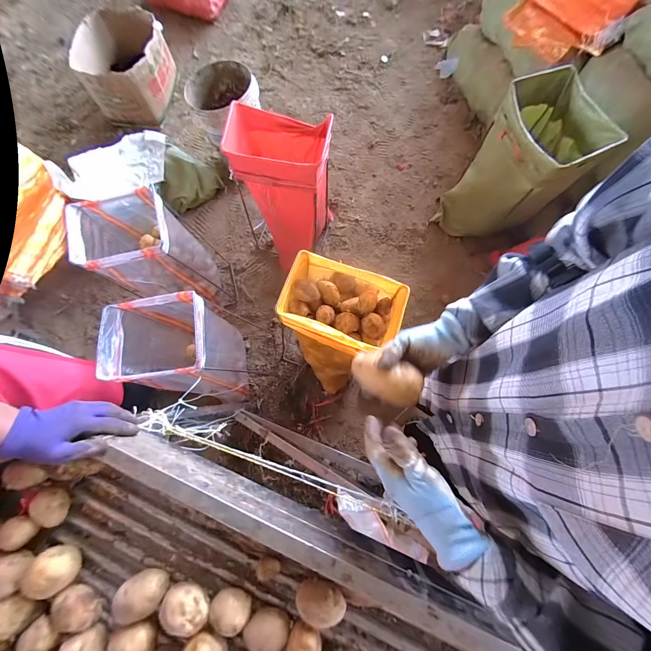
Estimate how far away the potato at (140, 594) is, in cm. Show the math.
Opposite edges: (113, 623), (165, 571)
True size ~ 10.7 cm
Size in pixels = sqrt((165 - 113)**2 + (623 - 571)**2) = 74 px
Focal length ~ 280 px
Depth = focal length * true size / size in pixels = 280 * 10.7 / 74 = 40.5 cm
